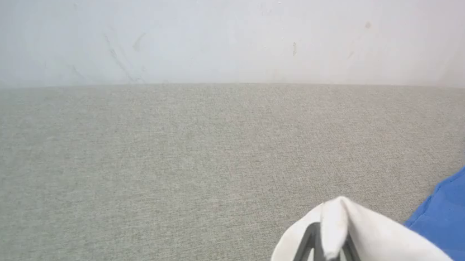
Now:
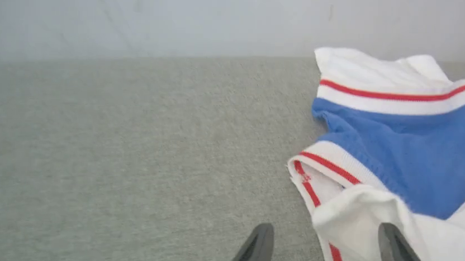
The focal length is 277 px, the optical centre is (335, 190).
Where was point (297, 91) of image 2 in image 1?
[255, 105]
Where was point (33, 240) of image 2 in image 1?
[55, 197]
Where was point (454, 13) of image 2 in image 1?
[400, 46]
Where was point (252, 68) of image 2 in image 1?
[222, 90]
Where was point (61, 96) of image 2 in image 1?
[75, 110]
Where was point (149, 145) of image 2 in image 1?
[139, 140]
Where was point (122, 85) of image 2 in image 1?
[121, 102]
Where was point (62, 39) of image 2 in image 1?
[73, 72]
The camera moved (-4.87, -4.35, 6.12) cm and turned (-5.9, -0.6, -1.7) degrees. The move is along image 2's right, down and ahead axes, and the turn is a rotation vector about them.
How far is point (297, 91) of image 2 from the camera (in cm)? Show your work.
Match in image 1: (255, 105)
Lens distortion: small
With the camera's turn undone = (255, 105) rotated by (5.9, 0.6, 1.7) degrees = (258, 71)
Disparity in x = 258 - 297 = -39 px
Pixels from centre = 258 - 335 = -77 px
Depth = (focal length * move right - pixels from centre * move ahead) / disparity = (277 * (-4.87) - (-77) * 6.12) / (-39) = (-1348.99 - (-471.24)) / (-39) = -877.75 / (-39) = 22.5 cm
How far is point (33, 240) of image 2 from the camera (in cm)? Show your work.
Match in image 1: (55, 197)
Lens distortion: too large to triangulate
Depth ~ 12.3 cm
